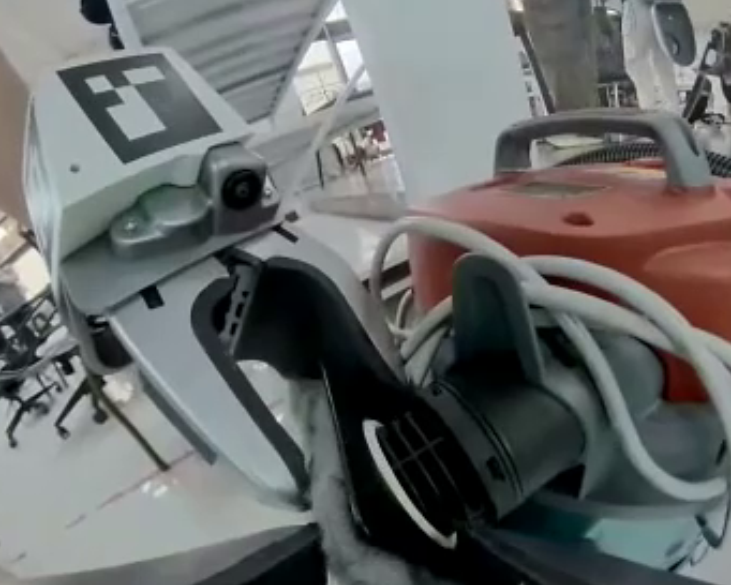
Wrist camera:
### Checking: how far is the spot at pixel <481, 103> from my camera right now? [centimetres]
Around 60.7cm.

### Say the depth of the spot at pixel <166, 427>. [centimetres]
That's 92.5cm.

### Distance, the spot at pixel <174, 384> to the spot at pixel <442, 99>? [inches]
Somewhere around 26.9in.

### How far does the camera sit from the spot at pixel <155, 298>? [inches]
It's roughly 4.5in from the lens.

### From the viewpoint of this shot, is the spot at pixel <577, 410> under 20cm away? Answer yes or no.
Yes

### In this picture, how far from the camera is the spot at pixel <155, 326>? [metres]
0.105m.

